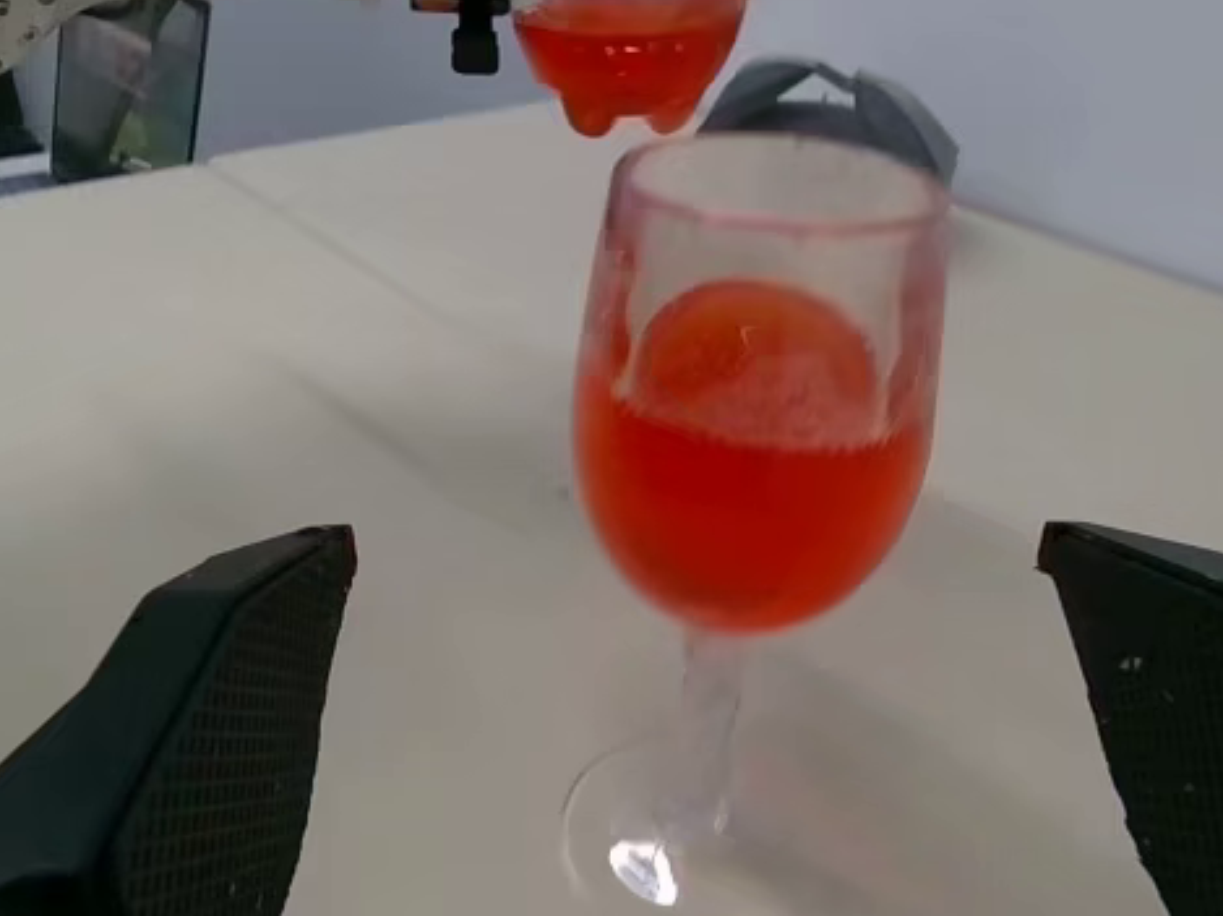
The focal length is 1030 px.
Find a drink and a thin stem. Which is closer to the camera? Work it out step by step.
Drink: pixel (752, 478), depth ≈ 16.7 cm
Thin stem: pixel (700, 760), depth ≈ 24.3 cm
Comparison: 16.7 < 24.3
Answer: drink
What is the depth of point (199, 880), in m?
0.067
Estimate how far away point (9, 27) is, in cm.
24.6
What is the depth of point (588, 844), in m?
0.263
